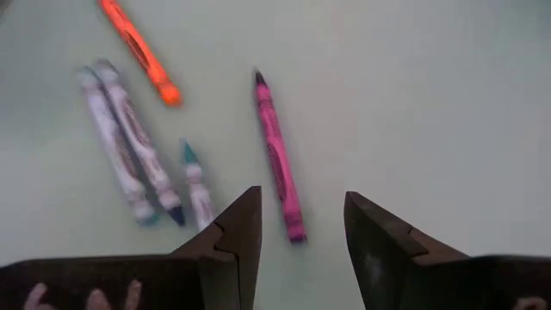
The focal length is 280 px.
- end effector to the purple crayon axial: 3.6 centimeters.
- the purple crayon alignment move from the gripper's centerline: Left: 1.1 centimeters; up: 0.5 centimeters.
